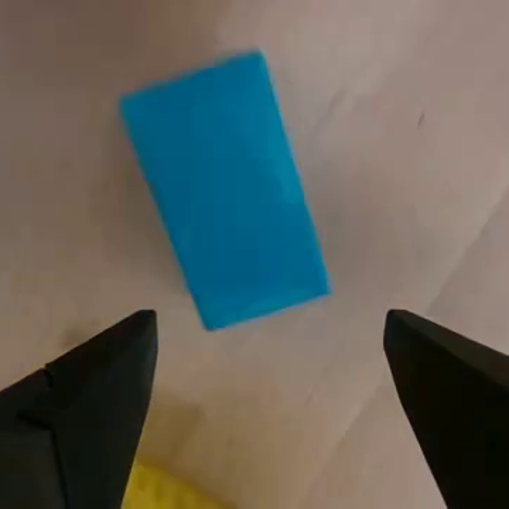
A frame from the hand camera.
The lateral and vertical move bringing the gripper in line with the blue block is 1 cm to the left and 3 cm up.
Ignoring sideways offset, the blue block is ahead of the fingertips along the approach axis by 1 cm.
